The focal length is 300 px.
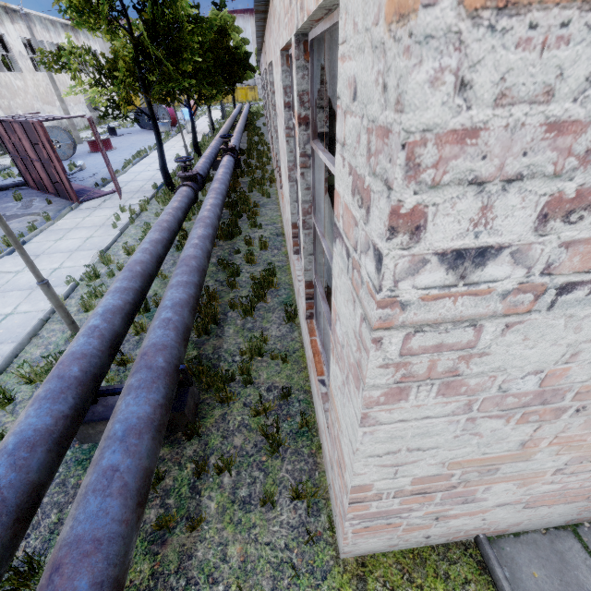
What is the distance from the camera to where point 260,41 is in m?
10.4

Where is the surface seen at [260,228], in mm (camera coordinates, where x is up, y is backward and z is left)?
(2177, -9609, 1126)

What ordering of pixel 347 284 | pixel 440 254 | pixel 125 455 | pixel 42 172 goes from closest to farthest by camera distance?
pixel 440 254 < pixel 347 284 < pixel 125 455 < pixel 42 172

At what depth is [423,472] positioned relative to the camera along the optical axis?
1.96 metres

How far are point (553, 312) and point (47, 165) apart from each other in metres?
17.0

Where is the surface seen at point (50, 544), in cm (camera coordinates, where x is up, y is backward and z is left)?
(-276, -327, 271)

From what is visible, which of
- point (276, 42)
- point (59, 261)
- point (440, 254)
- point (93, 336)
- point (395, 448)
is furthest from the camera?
point (59, 261)

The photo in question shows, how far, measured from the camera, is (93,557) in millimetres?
2176

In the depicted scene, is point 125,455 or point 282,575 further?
point 282,575

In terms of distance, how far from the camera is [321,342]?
12.8 feet

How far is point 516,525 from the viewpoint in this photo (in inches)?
118

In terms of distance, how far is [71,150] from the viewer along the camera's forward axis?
20625 mm

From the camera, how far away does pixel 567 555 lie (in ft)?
9.76

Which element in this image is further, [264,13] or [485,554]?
[264,13]

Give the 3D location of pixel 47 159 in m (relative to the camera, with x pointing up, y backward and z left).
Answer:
(5.58, -12.11, 10.16)

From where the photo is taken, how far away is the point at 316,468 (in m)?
3.75

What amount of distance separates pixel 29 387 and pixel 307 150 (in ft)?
19.4

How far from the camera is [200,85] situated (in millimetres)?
15406

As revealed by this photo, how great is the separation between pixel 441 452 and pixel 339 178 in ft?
5.59

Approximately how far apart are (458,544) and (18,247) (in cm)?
725

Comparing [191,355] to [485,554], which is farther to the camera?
[191,355]

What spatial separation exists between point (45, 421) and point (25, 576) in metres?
1.51

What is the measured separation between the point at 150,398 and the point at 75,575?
4.76 ft
